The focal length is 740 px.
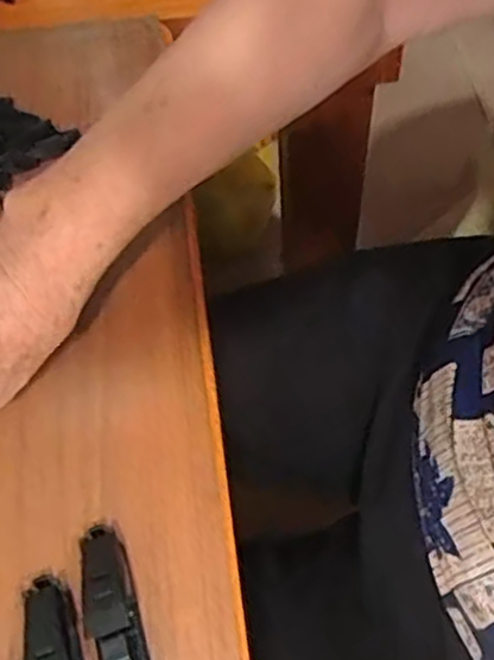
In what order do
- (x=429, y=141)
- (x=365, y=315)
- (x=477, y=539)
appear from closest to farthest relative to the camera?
(x=477, y=539) < (x=365, y=315) < (x=429, y=141)

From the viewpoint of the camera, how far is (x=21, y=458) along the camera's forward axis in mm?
370

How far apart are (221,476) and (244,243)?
2.551 ft

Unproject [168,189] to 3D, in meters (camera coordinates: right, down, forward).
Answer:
(-0.036, -0.066, 0.344)

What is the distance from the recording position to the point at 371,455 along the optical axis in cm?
48.0

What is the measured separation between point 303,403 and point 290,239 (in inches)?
17.61

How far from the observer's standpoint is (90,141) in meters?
0.34

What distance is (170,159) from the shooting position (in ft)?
1.10

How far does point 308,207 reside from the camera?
89.7 cm

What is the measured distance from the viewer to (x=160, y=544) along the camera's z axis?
351 millimetres

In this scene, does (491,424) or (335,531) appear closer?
(491,424)

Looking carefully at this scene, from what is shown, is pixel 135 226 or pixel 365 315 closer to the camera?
pixel 135 226

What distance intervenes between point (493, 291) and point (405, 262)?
13.7 cm

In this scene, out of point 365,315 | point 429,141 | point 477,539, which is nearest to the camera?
point 477,539

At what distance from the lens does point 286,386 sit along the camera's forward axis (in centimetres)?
48.9

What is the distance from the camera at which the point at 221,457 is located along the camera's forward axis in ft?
1.21

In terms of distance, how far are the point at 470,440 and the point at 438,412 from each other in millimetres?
30

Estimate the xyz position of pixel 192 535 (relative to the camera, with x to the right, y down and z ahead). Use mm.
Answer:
(-23, 92, 352)

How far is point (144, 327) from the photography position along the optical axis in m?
0.39

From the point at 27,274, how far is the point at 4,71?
0.23 meters

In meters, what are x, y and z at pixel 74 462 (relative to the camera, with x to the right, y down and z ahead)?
(-0.080, 0.061, 0.367)

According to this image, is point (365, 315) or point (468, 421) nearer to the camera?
point (468, 421)

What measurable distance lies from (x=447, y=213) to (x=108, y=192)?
2.439ft
